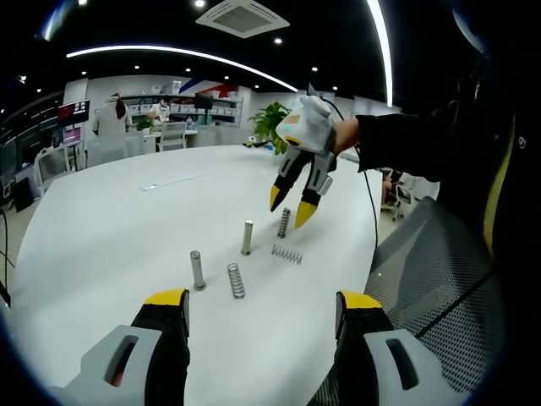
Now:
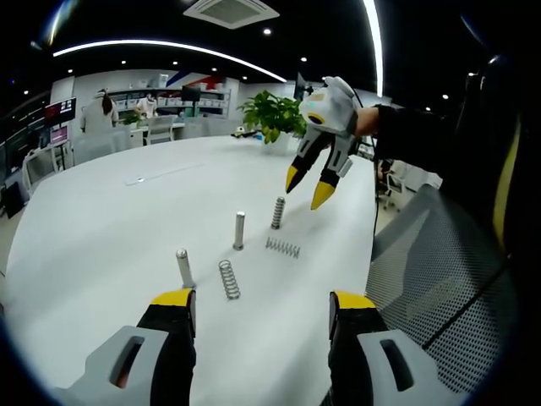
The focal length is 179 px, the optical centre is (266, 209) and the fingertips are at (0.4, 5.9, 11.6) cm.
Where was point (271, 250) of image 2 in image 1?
[276, 257]
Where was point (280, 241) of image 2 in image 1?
[284, 249]
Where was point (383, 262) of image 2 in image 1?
[382, 271]
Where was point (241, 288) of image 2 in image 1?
[247, 289]
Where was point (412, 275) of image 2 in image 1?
[407, 283]
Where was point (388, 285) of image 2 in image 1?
[384, 293]
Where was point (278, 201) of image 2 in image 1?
[284, 212]
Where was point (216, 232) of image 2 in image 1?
[225, 237]
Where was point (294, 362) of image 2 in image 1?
[298, 361]
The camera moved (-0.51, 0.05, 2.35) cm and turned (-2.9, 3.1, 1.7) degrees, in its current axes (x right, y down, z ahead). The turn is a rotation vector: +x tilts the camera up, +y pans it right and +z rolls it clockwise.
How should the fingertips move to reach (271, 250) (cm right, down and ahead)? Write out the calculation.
Same point in image 1: (276, 257)
Lens distortion: small
Without the rotation = (276, 257) rotated by (2.9, -3.1, -1.7) degrees = (268, 247)
Parallax in x = 268 - 271 = -3 px, too small to triangulate
Depth by eye ~ 26.4 cm
Right of the camera = (x - centre x) * depth / focal length = (271 - 266) * 26.4 / 179 = 0.7 cm
Down from the camera = (y - centre y) * depth / focal length = (250 - 209) * 26.4 / 179 = 6.0 cm
From the fingertips = (right, down, depth) - fingertips = (0.7, 6.0, 26.4) - (0.4, 5.9, 11.6) = (0.3, 0.1, 14.8) cm
Is that point where the fingertips would close? no
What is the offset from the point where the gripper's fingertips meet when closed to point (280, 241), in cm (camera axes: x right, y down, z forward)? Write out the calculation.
Same point in image 1: (284, 249)
Lens distortion: small
Without the rotation = (284, 249) rotated by (2.9, -3.1, -1.7) degrees = (275, 239)
Parallax in x = 275 - 280 = -5 px, too small to triangulate
Depth by eye ~ 28.5 cm
Right of the camera = (x - centre x) * depth / focal length = (280 - 266) * 28.5 / 179 = 2.2 cm
Down from the camera = (y - centre y) * depth / focal length = (241 - 209) * 28.5 / 179 = 5.1 cm
From the fingertips = (right, down, depth) - fingertips = (2.2, 5.1, 28.5) - (0.4, 5.9, 11.6) = (1.8, -0.8, 16.9) cm
Is that point where the fingertips would close? no
